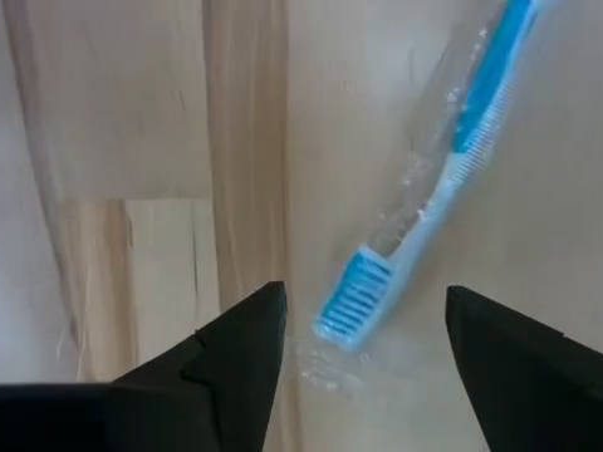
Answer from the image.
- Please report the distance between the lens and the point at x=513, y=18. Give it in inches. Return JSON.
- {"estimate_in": 4}
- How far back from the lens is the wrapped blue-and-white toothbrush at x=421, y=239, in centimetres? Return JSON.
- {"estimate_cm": 11}
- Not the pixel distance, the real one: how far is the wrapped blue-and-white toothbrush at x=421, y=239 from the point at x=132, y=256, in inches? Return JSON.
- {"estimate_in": 3}
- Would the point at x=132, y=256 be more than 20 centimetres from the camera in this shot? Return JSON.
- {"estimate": false}
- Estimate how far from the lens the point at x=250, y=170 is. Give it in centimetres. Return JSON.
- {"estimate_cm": 11}
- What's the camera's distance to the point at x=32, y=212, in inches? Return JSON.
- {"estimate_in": 5}
